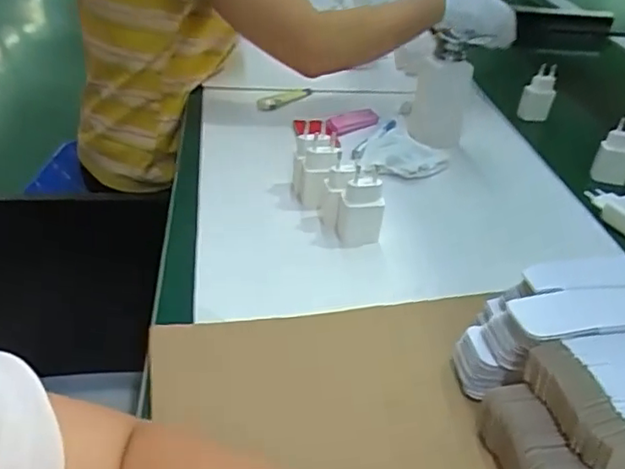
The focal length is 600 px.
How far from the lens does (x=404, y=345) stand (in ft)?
1.530

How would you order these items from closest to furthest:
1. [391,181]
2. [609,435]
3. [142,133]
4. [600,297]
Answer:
1. [609,435]
2. [600,297]
3. [391,181]
4. [142,133]

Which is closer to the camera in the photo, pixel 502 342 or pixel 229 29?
pixel 502 342

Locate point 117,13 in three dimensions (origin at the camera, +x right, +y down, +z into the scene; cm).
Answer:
(-25.1, -28.5, 76.9)

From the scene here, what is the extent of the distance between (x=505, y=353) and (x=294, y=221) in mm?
258

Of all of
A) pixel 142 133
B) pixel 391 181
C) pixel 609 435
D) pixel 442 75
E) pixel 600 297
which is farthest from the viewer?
pixel 142 133

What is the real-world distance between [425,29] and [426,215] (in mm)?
317

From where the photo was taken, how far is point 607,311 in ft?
1.308

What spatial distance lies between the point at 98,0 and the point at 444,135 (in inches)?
19.35

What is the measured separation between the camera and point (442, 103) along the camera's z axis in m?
0.786

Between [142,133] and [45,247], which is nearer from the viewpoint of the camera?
[45,247]

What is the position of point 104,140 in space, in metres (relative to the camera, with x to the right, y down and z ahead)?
(-0.301, -0.135, 0.862)

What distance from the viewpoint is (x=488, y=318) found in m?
0.431

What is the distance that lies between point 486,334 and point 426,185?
280mm

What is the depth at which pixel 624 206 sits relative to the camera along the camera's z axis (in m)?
0.640

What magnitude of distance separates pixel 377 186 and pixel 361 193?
18 millimetres

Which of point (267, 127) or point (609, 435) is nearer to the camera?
point (609, 435)

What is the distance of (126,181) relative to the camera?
0.876 m

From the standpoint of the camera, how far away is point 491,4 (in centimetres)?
87.1

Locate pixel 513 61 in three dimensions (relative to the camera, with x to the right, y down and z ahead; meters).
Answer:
(0.451, -0.388, 1.331)

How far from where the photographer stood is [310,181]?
59.9 cm

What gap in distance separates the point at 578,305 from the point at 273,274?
1.029ft

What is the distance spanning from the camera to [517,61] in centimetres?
133.8
